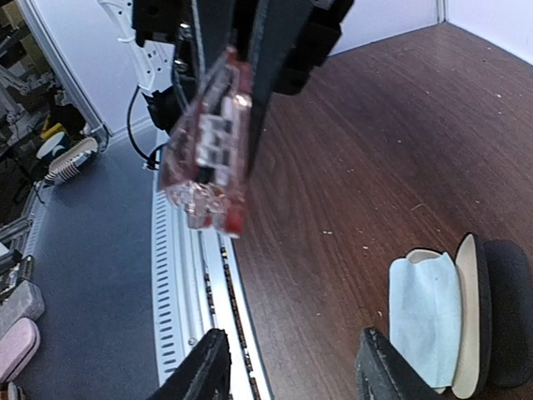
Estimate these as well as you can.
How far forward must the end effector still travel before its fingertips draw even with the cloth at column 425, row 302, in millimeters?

143 mm

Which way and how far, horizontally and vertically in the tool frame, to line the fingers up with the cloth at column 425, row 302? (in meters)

right 0.136 m; down 0.144 m

